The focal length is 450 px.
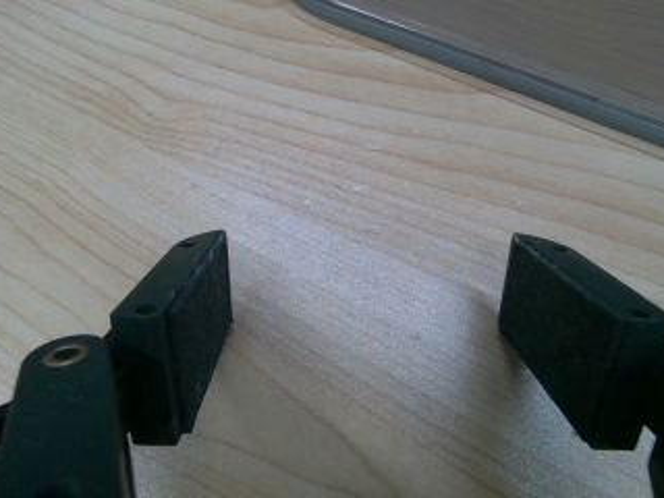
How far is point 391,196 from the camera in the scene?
0.122 meters

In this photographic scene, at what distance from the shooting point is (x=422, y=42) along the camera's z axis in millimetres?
150

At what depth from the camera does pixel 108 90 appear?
14.1 centimetres

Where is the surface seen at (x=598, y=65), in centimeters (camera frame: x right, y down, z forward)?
(8.6, -5.9, 14.5)

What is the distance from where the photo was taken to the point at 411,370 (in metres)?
0.100

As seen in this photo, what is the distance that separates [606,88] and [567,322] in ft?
0.334

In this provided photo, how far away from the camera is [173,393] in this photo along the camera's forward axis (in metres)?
0.064

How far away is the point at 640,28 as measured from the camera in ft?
0.503

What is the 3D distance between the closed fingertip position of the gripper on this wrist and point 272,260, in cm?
2.3

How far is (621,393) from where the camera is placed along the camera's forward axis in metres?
0.067

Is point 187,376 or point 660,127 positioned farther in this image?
point 660,127

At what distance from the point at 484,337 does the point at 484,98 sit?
77 mm

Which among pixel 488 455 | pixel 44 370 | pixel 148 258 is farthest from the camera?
pixel 148 258

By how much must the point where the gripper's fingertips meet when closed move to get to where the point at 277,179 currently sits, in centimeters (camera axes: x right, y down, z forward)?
(-2.3, -2.6, 1.2)

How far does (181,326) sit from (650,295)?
0.351 feet

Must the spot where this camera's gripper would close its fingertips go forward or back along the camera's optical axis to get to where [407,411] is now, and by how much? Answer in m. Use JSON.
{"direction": "back", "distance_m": 0.017}

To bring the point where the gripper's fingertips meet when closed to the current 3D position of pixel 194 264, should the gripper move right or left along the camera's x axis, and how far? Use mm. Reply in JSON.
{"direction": "left", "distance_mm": 31}

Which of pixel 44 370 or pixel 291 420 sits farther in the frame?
pixel 291 420

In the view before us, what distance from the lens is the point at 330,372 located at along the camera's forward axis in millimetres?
99

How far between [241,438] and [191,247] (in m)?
0.041

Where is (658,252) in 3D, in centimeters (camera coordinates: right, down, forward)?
(8.3, 0.1, 11.4)

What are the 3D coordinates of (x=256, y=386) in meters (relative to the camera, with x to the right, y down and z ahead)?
(-0.016, 0.030, 0.098)

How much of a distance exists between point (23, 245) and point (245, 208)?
0.057m

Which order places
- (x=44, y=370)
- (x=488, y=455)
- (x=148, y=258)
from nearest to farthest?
(x=44, y=370)
(x=488, y=455)
(x=148, y=258)

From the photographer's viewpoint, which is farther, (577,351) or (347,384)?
(347,384)

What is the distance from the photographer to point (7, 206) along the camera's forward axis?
0.394 ft
